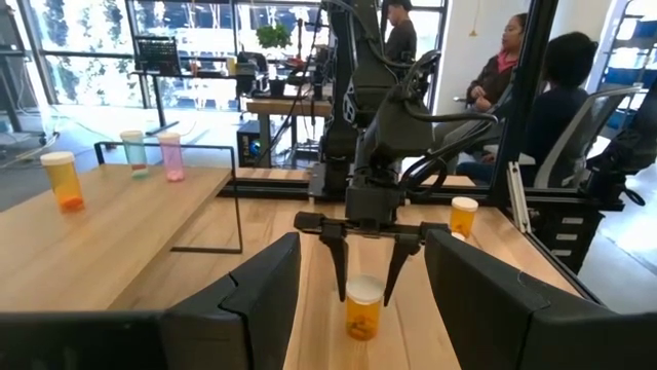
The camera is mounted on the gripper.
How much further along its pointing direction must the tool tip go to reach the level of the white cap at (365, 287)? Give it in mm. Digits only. 227
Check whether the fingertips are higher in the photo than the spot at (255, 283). yes
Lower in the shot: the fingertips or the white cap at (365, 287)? the white cap at (365, 287)
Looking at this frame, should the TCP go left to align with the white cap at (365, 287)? no
